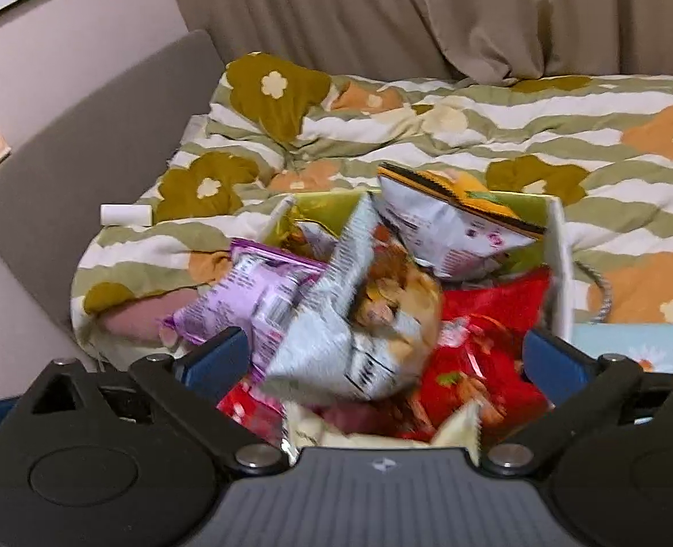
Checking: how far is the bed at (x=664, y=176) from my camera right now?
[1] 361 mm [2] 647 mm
2

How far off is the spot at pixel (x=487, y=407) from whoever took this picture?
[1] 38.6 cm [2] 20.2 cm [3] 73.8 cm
2

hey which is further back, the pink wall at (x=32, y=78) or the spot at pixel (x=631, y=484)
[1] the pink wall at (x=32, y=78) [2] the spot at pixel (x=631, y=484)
1

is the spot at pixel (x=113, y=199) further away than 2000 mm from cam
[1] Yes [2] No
2

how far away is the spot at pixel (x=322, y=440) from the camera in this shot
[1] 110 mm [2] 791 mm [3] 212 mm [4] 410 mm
3

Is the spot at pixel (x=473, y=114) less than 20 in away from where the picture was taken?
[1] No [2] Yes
1

